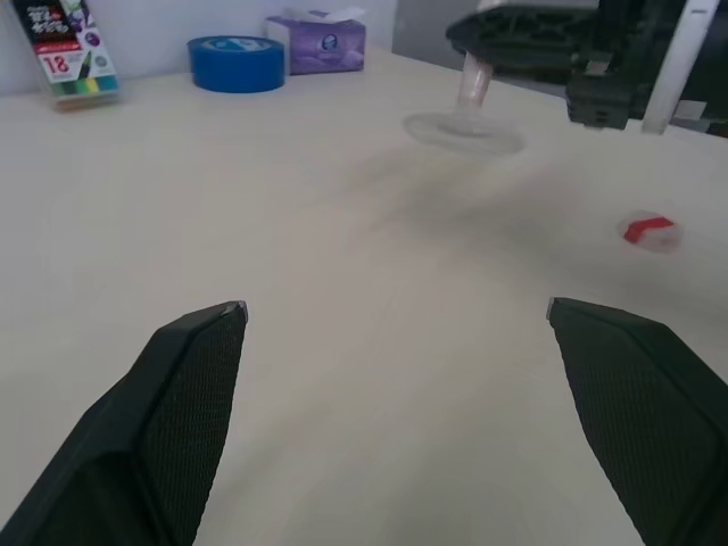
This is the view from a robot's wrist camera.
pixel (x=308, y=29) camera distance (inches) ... 24.2
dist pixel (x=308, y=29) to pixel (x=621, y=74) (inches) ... 20.7
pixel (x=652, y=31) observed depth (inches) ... 7.1
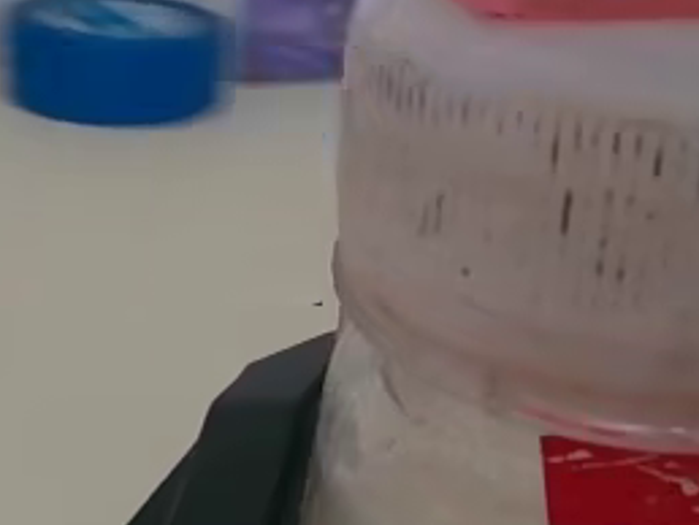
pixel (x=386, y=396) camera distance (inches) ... 2.7
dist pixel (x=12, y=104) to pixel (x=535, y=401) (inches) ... 23.0
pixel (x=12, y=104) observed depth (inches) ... 23.9
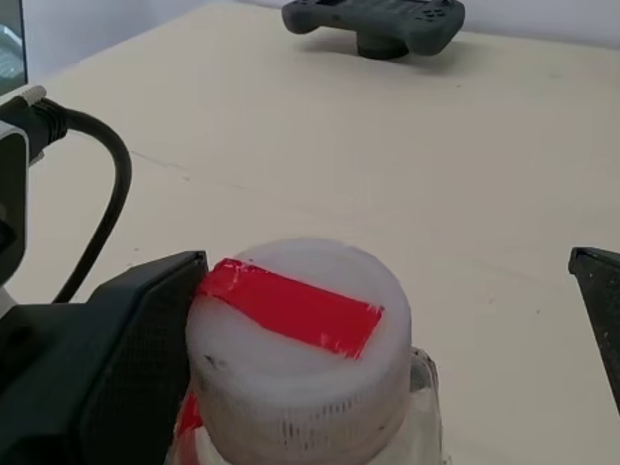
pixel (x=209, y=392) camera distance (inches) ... 3.3
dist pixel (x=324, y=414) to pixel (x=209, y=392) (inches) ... 0.7
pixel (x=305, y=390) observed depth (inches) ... 3.0
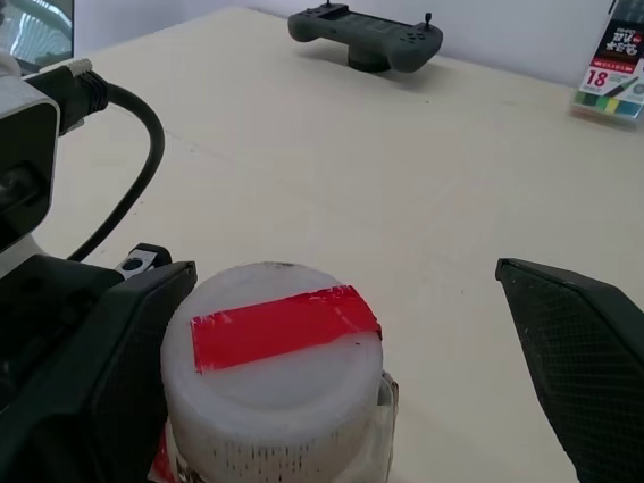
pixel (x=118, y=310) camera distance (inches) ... 2.8
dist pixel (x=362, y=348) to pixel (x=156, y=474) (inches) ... 1.7
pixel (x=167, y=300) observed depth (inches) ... 3.4
